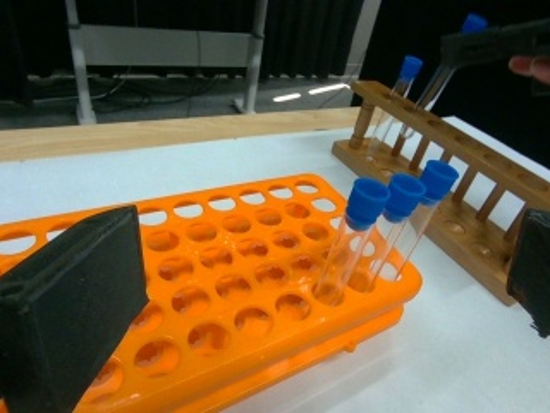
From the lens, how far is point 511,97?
103.5 cm

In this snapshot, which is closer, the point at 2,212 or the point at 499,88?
the point at 2,212

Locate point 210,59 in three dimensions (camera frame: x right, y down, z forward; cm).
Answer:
(-29.5, -67.8, 173.3)

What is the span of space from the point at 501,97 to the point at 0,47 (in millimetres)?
1647

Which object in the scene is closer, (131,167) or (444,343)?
(444,343)

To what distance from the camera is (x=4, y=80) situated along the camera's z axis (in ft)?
4.585

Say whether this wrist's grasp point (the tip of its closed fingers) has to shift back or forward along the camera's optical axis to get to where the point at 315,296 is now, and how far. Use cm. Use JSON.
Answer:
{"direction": "forward", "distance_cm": 8.2}

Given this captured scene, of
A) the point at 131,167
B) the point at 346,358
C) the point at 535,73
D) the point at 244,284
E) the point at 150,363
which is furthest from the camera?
the point at 131,167

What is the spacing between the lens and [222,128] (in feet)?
1.579

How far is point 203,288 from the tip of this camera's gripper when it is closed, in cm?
9.5

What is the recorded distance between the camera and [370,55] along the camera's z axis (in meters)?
1.509

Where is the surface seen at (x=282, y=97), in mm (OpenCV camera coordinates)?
(49, -661, 2265)

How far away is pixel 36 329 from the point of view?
0.183 feet

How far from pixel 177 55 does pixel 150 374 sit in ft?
5.609

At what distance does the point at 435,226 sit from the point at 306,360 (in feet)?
0.628

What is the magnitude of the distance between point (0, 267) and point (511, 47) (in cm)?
33.6

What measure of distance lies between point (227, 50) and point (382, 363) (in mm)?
1743

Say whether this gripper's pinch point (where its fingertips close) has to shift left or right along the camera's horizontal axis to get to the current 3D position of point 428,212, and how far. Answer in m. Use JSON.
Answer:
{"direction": "right", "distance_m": 0.064}

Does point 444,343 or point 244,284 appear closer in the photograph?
point 244,284

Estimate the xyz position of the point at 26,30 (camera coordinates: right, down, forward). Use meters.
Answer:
(-1.138, -0.809, 1.753)

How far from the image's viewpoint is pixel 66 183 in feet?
1.023

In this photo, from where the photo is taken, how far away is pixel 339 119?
1.870ft

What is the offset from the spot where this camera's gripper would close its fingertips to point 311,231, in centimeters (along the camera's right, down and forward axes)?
(1.0, 0.9, 13.1)

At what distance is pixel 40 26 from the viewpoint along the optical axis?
5.817 feet

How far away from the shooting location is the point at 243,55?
1791 mm

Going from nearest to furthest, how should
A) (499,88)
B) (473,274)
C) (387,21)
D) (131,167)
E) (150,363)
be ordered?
(150,363) < (473,274) < (131,167) < (499,88) < (387,21)
